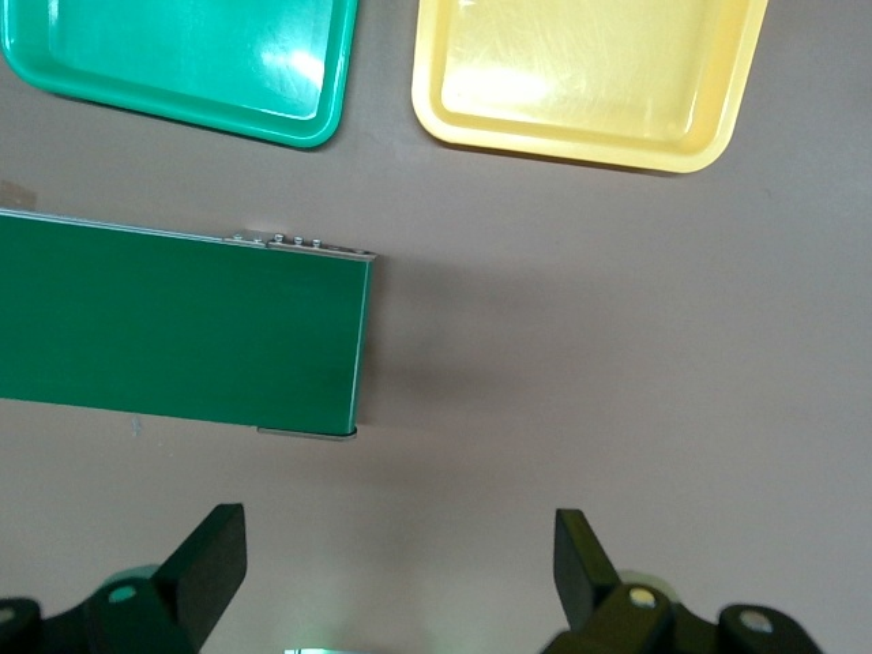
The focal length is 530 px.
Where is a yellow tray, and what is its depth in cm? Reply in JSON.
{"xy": [586, 75], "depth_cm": 43.5}
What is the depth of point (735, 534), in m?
0.58
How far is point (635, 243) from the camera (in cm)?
47.9
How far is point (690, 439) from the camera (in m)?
0.54
